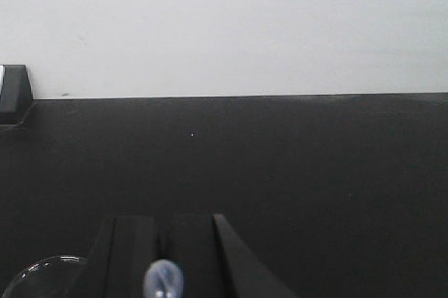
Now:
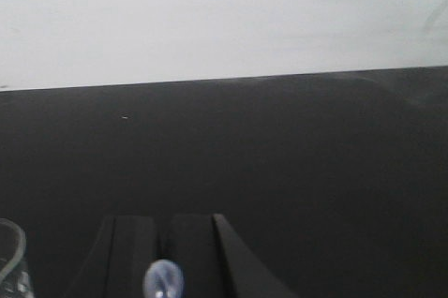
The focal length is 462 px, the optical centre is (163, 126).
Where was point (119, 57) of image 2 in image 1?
[185, 69]
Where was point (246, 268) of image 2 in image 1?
on the gripper
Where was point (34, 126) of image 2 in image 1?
[97, 138]
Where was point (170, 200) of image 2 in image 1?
[248, 233]
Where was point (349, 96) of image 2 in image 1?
[440, 122]
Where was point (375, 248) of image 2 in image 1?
out of view
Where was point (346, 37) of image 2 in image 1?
[436, 56]
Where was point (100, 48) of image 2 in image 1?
[166, 58]
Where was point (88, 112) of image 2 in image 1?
[152, 126]
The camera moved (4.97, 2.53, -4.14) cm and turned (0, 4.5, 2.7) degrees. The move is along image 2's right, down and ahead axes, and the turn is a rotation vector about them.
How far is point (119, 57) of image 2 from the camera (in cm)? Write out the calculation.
Same point in image 1: (185, 69)
Lens distortion: small
Corrected for the turn = (185, 69) rotated by (0, -4.5, -2.7) degrees = (146, 69)
Shift in x = 146 - 119 = 27 px
Pixels from centre = 146 - 163 = -17 px
Depth = (focal length × move right - pixels from centre × move ahead) / shift = (462 × 4.97 - (-17) × (-4.14)) / 27 = (2296.14 - 70.38) / 27 = 2225.76 / 27 = 82.4 cm
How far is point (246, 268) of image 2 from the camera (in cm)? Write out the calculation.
Same point in image 1: it moves with the camera, so can't triangulate
Depth ≈ 9.2 cm
